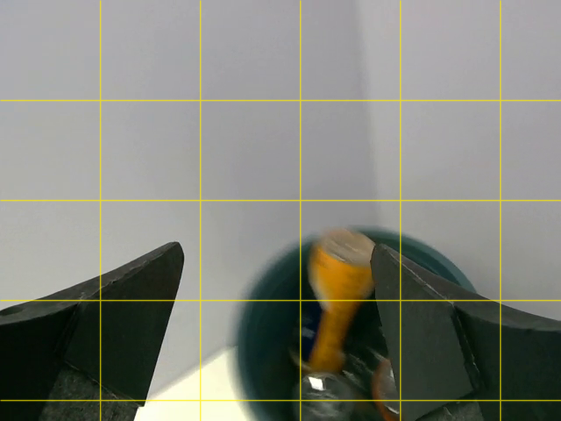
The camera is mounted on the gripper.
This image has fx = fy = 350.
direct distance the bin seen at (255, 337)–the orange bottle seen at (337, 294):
9.1 cm.
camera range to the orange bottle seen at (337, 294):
32.9 cm.
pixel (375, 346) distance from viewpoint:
39.0 cm.
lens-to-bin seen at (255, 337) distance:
33.5 cm.
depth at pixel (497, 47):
34.2 cm.
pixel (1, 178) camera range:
31.6 cm.
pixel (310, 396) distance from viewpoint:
33.3 cm.
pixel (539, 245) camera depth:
39.5 cm.
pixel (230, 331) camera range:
57.4 cm.
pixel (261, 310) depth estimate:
35.6 cm.
